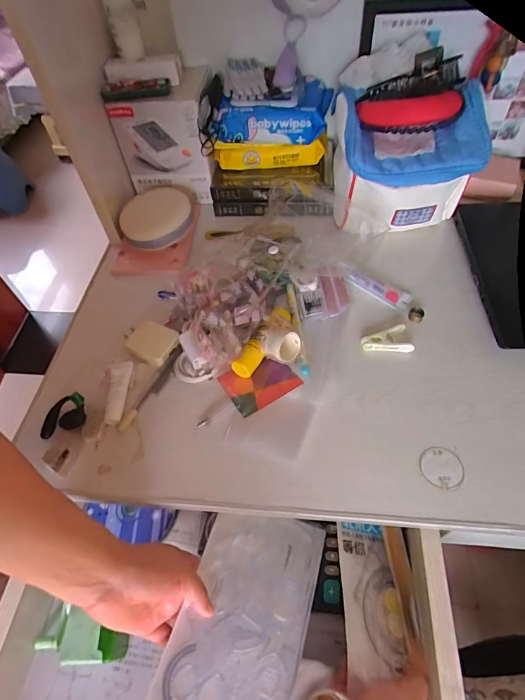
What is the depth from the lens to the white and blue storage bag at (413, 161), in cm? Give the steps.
Edge pixels: (332, 157), (490, 157)
Physical size parallel to the image plane ≈ 21.5 cm
Apparent size = 490 - 332 = 158 px
Focal length ≈ 390 px
Depth = focal length * physical size / apparent size = 390 * 21.5 / 158 = 53.1 cm
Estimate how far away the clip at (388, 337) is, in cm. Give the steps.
Edge pixels: (360, 343), (406, 326)
Physical size parallel to the image plane ≈ 5.7 cm
Apparent size = sqrt((406 - 360)^2 + (343 - 326)^2) = 49 px
Depth = focal length * physical size / apparent size = 390 * 5.7 / 49 = 45.4 cm
